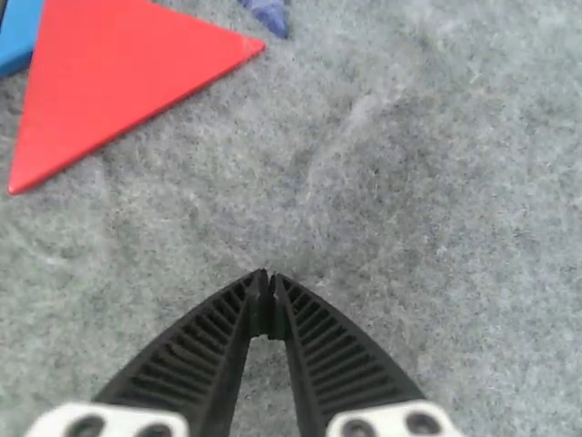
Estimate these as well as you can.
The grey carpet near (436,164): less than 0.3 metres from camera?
Yes.
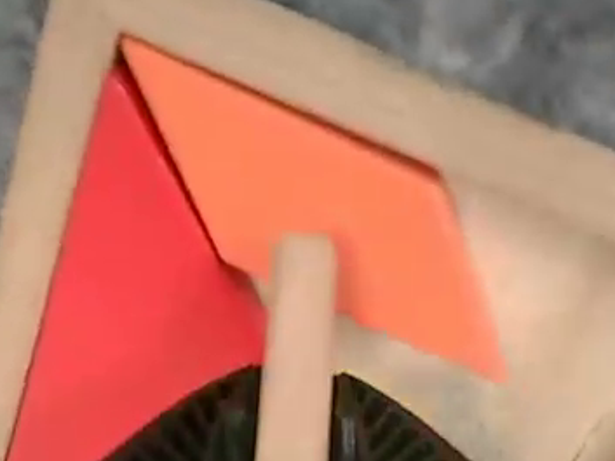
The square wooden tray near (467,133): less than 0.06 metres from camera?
No.
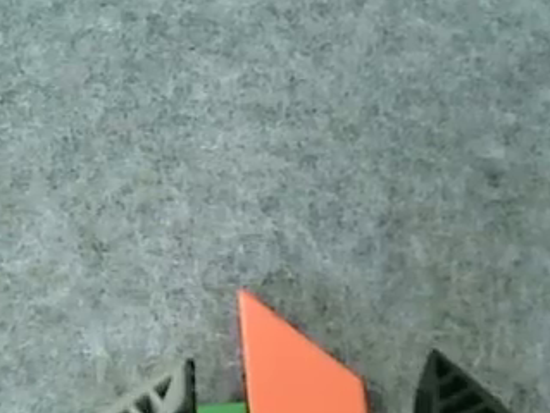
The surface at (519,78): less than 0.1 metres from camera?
No.
